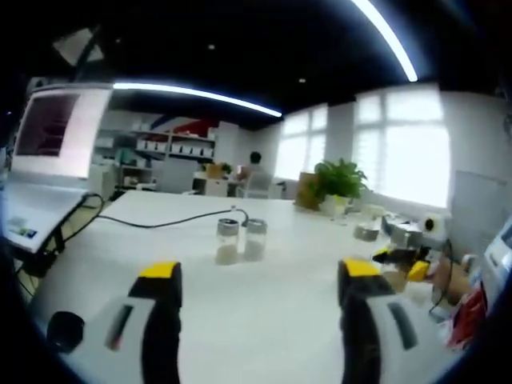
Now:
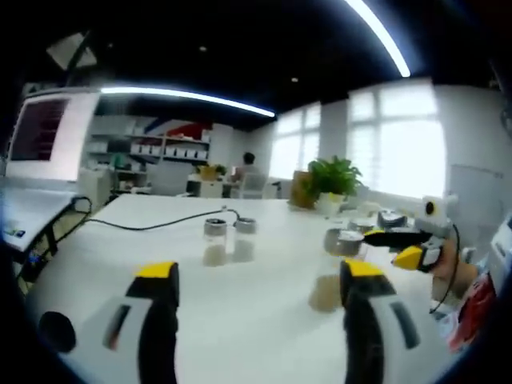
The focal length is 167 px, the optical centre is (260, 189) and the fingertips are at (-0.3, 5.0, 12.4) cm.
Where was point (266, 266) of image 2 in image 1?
[274, 267]
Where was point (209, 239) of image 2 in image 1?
[222, 239]
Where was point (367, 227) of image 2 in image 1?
[372, 231]
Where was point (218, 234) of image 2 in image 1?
[231, 234]
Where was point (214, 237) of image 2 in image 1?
[226, 237]
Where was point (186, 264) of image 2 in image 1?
[194, 263]
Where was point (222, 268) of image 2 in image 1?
[233, 267]
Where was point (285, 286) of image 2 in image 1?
[292, 288]
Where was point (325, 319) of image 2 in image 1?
[328, 321]
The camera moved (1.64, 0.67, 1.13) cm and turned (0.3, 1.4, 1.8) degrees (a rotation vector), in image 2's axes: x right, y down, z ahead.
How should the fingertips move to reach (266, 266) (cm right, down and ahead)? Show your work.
Match in image 1: (274, 267)
Lens distortion: small
Corrected for the turn = (274, 267) rotated by (-0.3, -1.4, -1.8) degrees = (272, 268)
Shift in x = 272 - 266 = 6 px, too small to triangulate
Depth ~ 32.8 cm
Right of the camera ~ 1.2 cm
Down from the camera ~ 16.3 cm
From the fingertips = (right, down, depth) - fingertips = (1.2, 16.3, 32.8) - (-0.3, 5.0, 12.4) = (1.5, 11.3, 20.4) cm
Between the fingers? no
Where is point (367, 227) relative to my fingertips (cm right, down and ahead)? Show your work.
Match in image 1: (372, 231)
Lens distortion: too large to triangulate
Depth ~ 25.4 cm
Right of the camera ~ 19.6 cm
Down from the camera ~ 6.9 cm
From the fingertips = (right, down, depth) - fingertips = (19.6, 6.9, 25.4) - (-0.3, 5.0, 12.4) = (19.9, 1.9, 13.0) cm
Between the fingers? no
